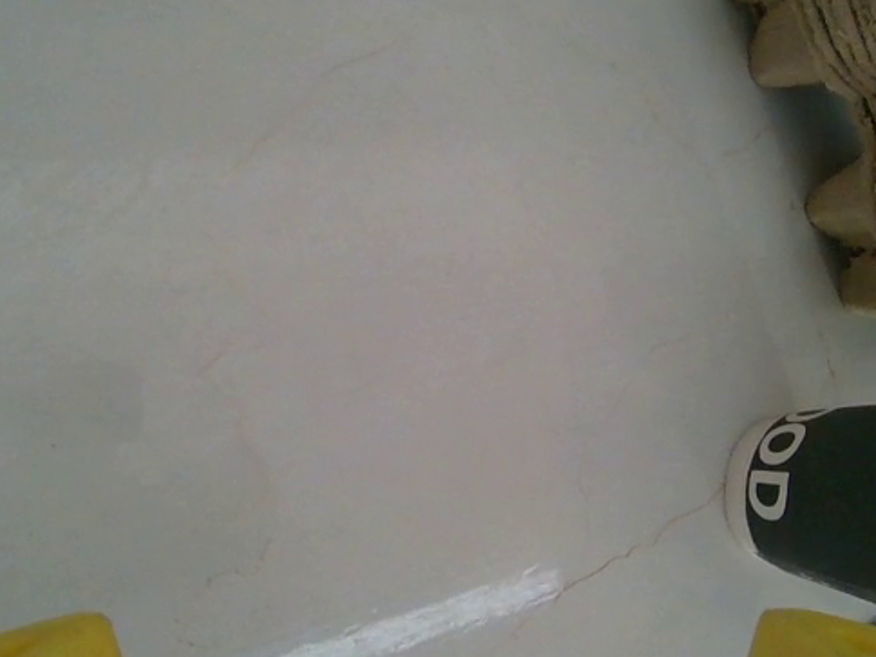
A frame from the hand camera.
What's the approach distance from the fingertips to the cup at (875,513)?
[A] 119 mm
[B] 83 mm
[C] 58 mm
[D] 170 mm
[A] 119 mm
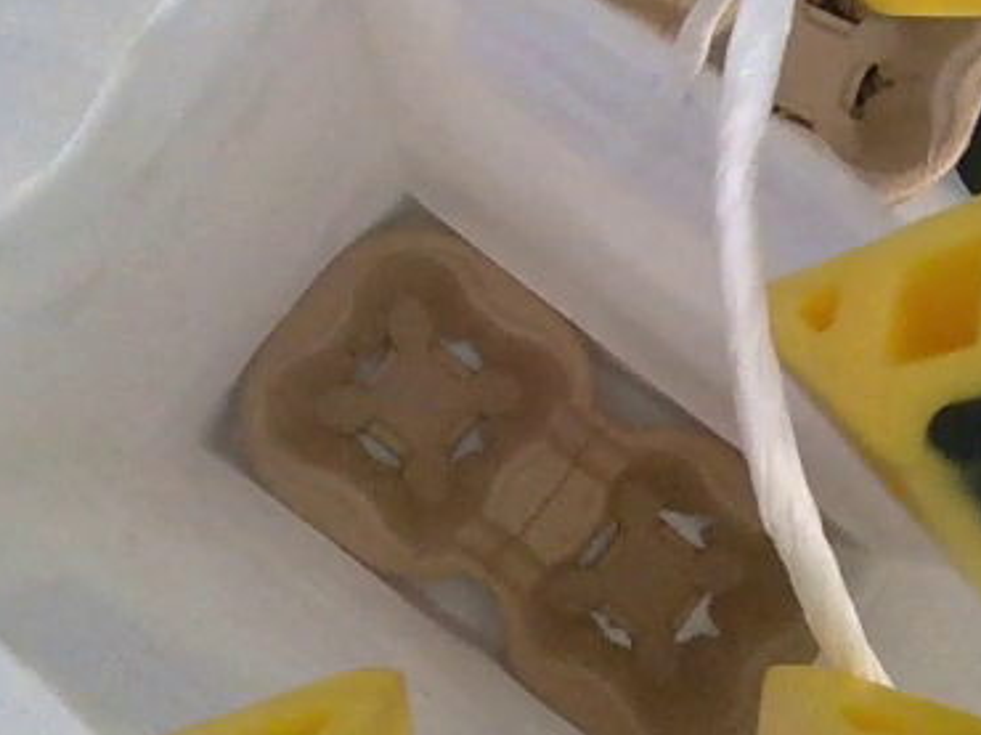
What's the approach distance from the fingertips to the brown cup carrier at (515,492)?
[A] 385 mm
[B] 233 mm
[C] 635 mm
[B] 233 mm
